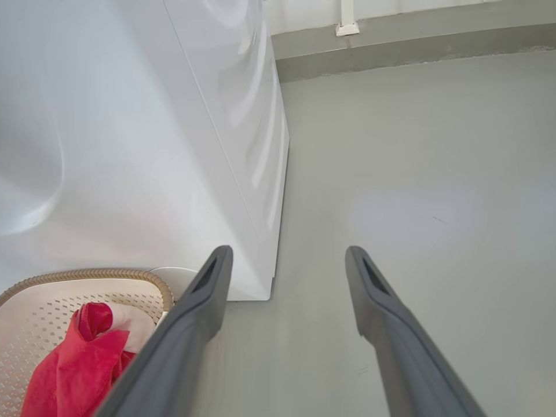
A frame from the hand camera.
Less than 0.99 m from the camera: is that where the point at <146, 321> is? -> Yes.
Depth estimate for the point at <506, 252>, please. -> 0.429 m.
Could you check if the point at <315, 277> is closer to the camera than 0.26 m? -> No.
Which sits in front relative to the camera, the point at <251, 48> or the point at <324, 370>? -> The point at <324, 370>.
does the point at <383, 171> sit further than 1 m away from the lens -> No.
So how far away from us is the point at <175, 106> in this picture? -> 0.205 m.
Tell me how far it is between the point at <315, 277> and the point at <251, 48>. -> 0.363 m.
